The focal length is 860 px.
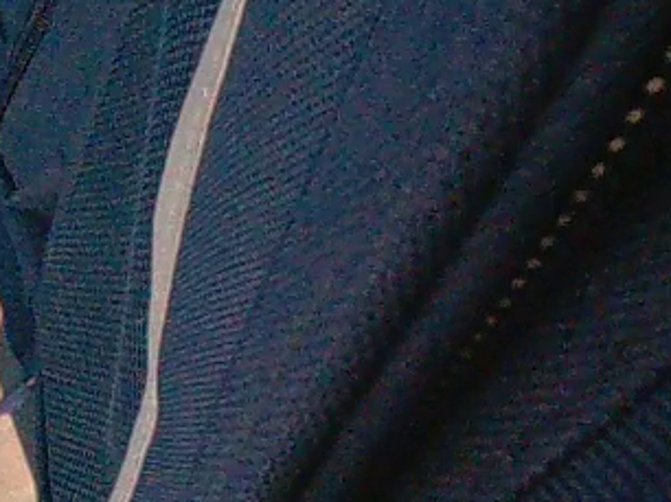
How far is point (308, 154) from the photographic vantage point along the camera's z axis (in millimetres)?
94

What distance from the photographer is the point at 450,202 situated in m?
0.075

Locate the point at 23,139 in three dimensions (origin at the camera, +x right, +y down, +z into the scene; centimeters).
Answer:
(-9.5, -3.3, 27.6)

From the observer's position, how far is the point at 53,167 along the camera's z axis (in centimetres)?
25.7

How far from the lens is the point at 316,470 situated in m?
0.089

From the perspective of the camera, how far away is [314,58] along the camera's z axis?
94 mm

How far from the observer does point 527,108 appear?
71 millimetres

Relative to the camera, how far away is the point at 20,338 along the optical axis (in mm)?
275

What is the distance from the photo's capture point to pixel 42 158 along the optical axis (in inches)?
10.41

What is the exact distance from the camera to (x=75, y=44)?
9.79 inches
